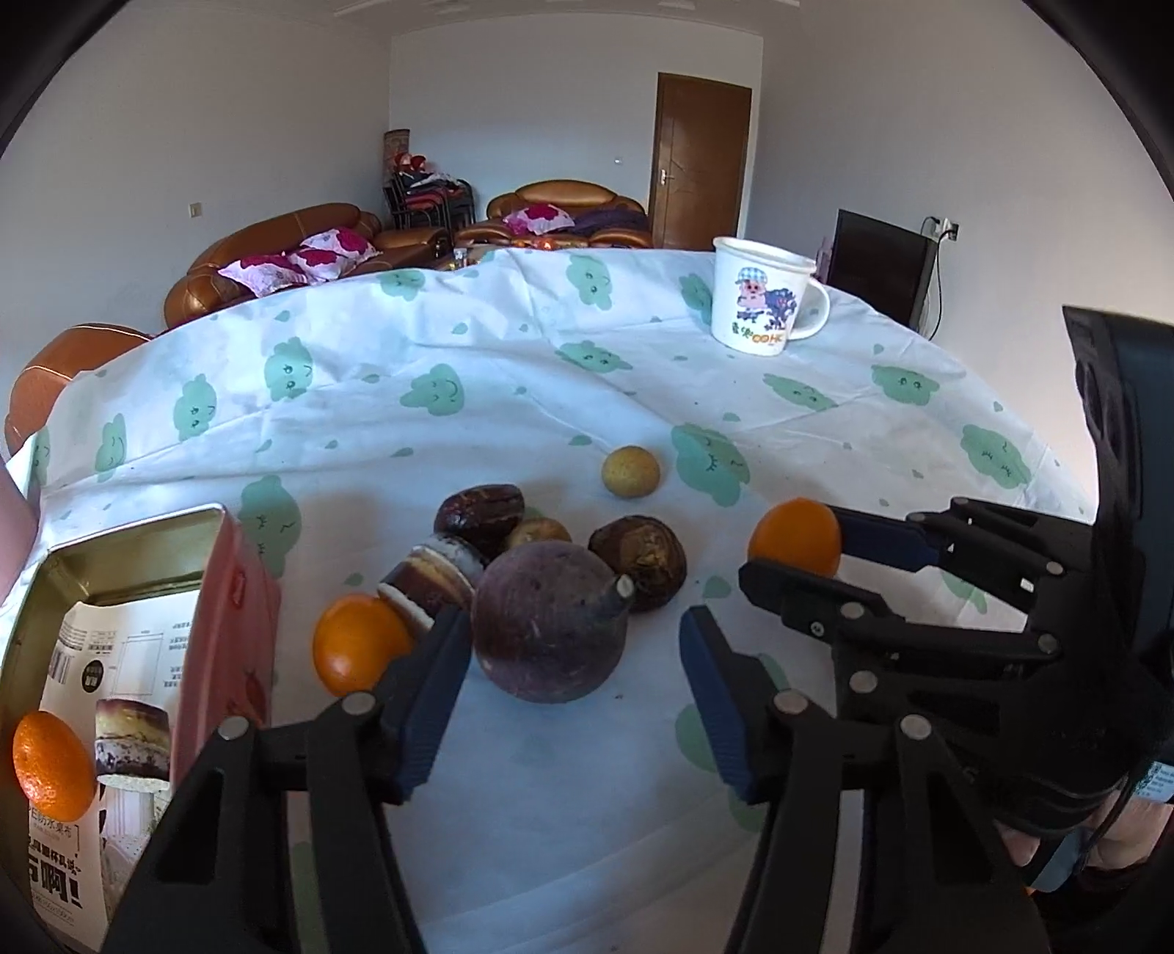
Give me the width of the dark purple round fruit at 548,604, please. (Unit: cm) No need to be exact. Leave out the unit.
4
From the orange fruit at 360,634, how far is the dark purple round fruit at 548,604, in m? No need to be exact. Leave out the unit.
0.06
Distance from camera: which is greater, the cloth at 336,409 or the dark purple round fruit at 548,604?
cloth
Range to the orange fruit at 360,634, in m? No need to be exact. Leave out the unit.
0.12
